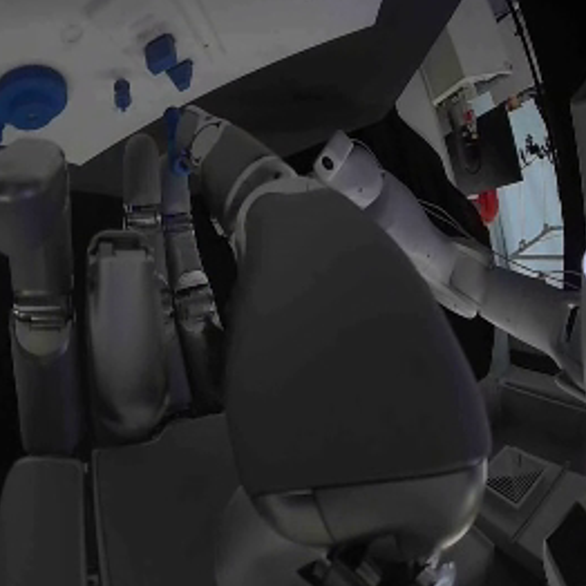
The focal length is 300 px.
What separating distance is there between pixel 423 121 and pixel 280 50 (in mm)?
1611

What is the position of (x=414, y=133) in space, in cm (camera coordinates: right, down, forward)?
(68.6, -66.9, 148.3)

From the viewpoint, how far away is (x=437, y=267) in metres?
0.550

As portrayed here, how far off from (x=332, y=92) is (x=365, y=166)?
10.9cm

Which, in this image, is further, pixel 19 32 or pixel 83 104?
pixel 83 104

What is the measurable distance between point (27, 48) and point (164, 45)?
0.100 meters

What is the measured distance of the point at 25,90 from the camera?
13.7 cm

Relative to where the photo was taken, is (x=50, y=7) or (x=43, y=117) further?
(x=43, y=117)

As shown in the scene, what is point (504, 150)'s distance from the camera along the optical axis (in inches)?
56.68

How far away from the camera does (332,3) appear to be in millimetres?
212

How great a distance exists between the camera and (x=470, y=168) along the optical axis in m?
1.718

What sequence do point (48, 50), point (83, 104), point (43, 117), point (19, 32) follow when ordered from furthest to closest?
point (83, 104) → point (43, 117) → point (48, 50) → point (19, 32)

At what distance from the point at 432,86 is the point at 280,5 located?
1725 mm

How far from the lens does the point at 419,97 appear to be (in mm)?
1529

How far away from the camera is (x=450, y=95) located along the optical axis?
1531mm

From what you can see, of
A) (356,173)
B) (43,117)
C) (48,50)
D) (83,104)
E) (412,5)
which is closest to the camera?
(48,50)

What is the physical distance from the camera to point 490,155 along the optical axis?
1.540 m

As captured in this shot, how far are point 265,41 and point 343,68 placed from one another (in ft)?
0.538

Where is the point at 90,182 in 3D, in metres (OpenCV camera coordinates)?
(-0.319, -0.134, 0.389)

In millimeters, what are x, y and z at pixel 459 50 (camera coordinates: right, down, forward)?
(929, -970, 1257)

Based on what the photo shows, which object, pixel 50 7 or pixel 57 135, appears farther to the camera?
pixel 57 135

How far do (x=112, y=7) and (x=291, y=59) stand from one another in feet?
0.696

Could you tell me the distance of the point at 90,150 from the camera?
0.288 metres
